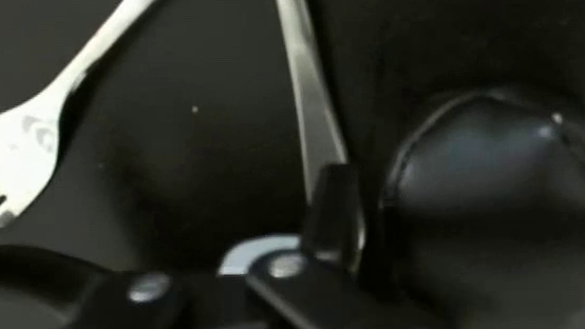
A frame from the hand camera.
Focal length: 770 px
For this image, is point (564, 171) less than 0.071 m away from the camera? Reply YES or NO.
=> NO
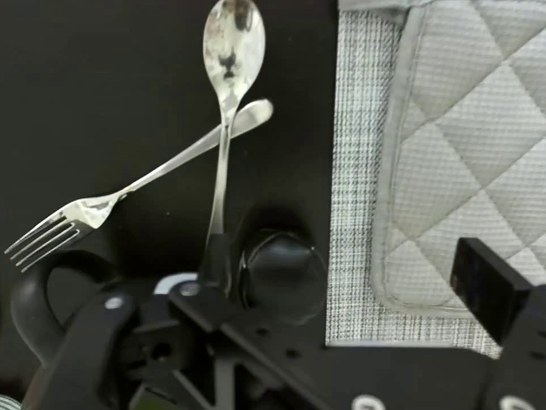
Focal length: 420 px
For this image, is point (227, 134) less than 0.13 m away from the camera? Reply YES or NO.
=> NO
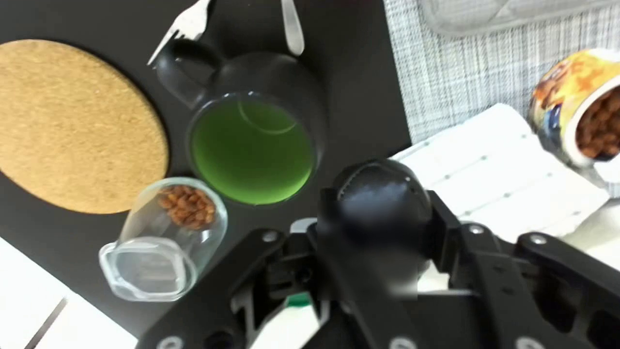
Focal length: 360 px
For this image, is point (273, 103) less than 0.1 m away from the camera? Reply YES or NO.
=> NO
